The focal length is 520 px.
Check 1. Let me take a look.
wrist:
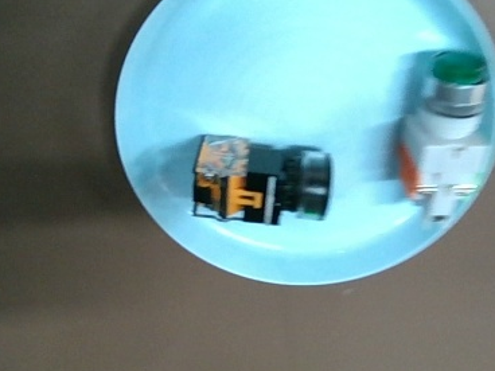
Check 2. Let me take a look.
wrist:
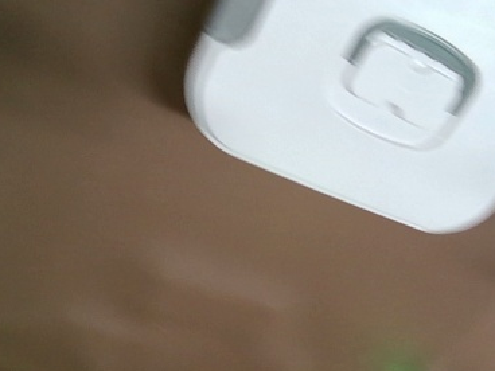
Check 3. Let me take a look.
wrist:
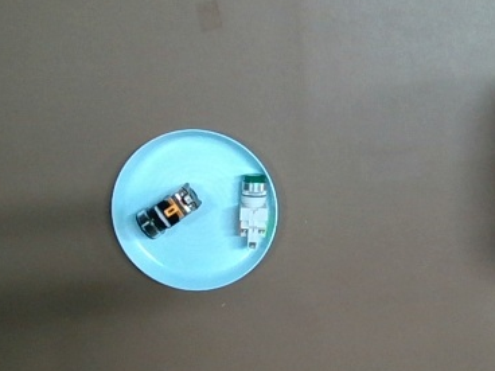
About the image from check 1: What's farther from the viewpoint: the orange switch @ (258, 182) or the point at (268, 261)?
The point at (268, 261)
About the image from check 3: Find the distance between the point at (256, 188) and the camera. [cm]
57.1 centimeters
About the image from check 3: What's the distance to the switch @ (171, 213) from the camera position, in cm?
56.9 centimeters
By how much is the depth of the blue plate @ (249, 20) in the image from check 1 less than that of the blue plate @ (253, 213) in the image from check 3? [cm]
33.1 centimeters
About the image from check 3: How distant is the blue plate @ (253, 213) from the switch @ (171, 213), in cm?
8.9 centimeters
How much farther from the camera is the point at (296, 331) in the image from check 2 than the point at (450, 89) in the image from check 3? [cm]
21.6 centimeters
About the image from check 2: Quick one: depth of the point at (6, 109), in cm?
57.7 centimeters
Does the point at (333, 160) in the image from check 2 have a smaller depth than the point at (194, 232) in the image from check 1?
No
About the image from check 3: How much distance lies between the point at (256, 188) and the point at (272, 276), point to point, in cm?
11.6 centimeters
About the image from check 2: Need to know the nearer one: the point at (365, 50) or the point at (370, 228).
The point at (365, 50)
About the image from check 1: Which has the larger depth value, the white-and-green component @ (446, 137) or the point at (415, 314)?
The point at (415, 314)
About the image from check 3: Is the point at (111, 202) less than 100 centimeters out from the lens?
Yes
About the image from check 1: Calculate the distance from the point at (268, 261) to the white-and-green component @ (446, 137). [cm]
12.5 centimeters
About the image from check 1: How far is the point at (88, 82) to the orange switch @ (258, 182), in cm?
9.7 centimeters
